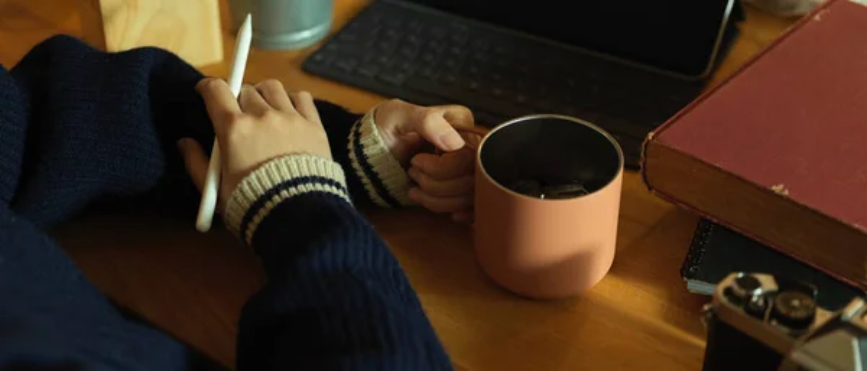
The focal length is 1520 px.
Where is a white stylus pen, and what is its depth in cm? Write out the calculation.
Location: (216, 150)
Endpoints: (201, 231), (247, 15)
Span in pixels = sqrt((247 - 201)**2 + (231 - 15)**2) = 221 px
Physical span ~ 15.4 cm
Depth = focal length * physical span / span in pixels = 1520 * 15.4 / 221 = 105.9 cm
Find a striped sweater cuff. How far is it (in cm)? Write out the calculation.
Location: (281, 189)
Endpoints: (226, 214), (337, 163)
Span in pixels = sqrt((337 - 226)**2 + (214 - 163)**2) = 122 px
Physical span ~ 8.2 cm
Depth = focal length * physical span / span in pixels = 1520 * 8.2 / 122 = 102.2 cm
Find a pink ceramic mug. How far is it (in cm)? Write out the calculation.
Location: (546, 205)
Endpoints: (542, 298), (551, 114)
Span in pixels = sqrt((551 - 542)**2 + (298 - 114)**2) = 184 px
Physical span ~ 12.2 cm
Depth = focal length * physical span / span in pixels = 1520 * 12.2 / 184 = 100.8 cm
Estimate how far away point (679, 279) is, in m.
1.036
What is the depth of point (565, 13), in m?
1.265
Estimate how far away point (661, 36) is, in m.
1.229
